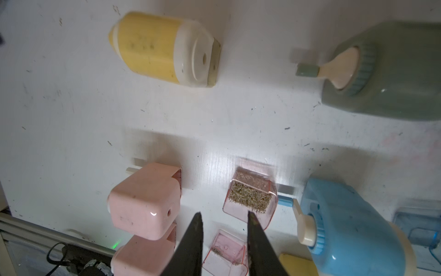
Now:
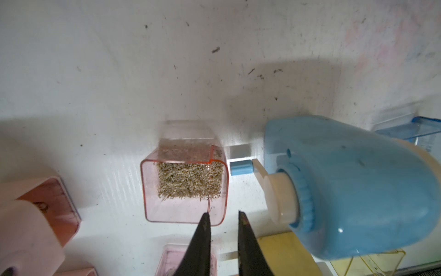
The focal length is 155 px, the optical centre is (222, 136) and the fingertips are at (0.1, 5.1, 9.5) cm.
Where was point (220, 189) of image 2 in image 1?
[266, 208]
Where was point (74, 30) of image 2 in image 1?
[215, 102]
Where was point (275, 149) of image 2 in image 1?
[310, 196]
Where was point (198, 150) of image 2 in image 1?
[259, 180]
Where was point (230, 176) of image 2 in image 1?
[277, 204]
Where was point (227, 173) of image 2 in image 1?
[276, 201]
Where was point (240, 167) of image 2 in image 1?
[284, 201]
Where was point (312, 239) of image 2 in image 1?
[319, 258]
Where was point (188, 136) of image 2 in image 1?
[255, 169]
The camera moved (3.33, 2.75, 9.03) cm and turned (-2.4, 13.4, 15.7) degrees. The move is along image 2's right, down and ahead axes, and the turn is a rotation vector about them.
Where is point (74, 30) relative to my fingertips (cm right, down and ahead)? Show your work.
In image 1: (215, 102)
Lens distortion: small
With the camera's turn undone = (215, 102) rotated by (2.4, -13.4, -15.7) degrees = (167, 102)
Parallax in x = 167 - 74 = 93 px
Pixels from centre = 167 - 222 = -55 px
Depth = (focal length * move right - pixels from centre * move ahead) / parallax = (155 * 3.33 - (-55) * 9.03) / 93 = (516.15 - (-496.65)) / 93 = 1012.8 / 93 = 10.9 cm
Right of the camera ~ -10.4 cm
Down from the camera ~ -7.0 cm
Offset = (right, down, depth) - fingertips = (-10.4, -7.0, 10.9) - (0.1, 5.1, 9.5) = (-10.5, -12.1, 1.4) cm
If I closed now, would that point be between the fingertips? no
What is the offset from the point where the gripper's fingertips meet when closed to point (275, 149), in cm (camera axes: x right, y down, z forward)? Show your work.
In image 1: (310, 196)
Lens distortion: small, but non-square pixels can throw off triangulation
Estimated depth ~ 11.4 cm
Right of the camera = (x - centre x) * depth / focal length = (275 - 222) * 11.4 / 155 = 3.9 cm
Down from the camera = (y - centre y) * depth / focal length = (149 - 136) * 11.4 / 155 = 1.0 cm
Offset = (right, down, depth) - fingertips = (3.9, 1.0, 11.4) - (0.1, 5.1, 9.5) = (3.8, -4.1, 1.9) cm
If I closed now, would that point be between the fingertips? no
